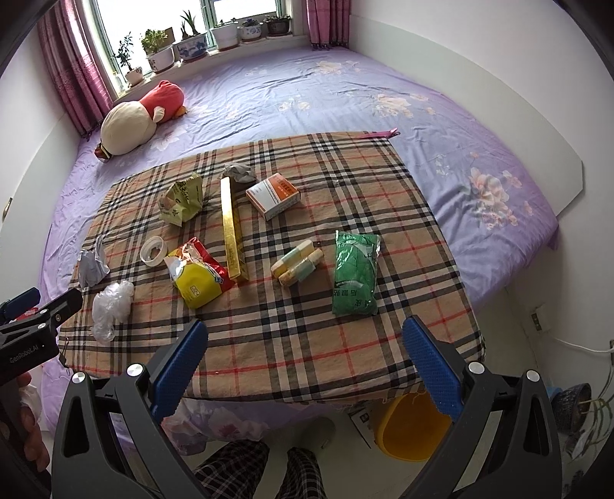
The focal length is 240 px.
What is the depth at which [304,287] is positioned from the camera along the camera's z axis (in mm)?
229

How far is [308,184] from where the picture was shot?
0.304m

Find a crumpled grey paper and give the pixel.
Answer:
(91, 263)

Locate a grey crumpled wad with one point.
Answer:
[240, 172]

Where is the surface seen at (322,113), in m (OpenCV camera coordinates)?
(0.067, -0.571, 0.844)

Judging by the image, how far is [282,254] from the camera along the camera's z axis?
251 millimetres

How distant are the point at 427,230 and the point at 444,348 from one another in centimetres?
20.7

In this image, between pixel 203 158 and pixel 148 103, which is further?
pixel 148 103

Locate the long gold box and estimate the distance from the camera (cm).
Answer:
(232, 230), 25.2 cm

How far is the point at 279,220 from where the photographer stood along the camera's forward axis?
0.275 m

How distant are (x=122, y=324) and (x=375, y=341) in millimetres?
286

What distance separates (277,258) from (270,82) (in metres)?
1.244

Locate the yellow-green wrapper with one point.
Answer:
(182, 200)

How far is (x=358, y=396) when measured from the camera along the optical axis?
0.180 metres

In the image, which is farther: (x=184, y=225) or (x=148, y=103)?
(x=148, y=103)

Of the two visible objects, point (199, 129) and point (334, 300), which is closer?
point (334, 300)

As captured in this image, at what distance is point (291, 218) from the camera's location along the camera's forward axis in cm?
27.5

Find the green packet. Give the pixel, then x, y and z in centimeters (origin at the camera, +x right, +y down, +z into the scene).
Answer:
(354,275), at (4.6, 2.1, 22.2)

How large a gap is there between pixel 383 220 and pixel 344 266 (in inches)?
3.25

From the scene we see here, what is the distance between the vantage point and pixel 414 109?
843 millimetres

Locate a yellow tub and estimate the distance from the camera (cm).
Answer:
(413, 429), 55.2 cm

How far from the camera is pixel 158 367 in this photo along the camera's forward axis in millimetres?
71

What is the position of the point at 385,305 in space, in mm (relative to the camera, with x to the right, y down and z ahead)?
(76, 50, 214)
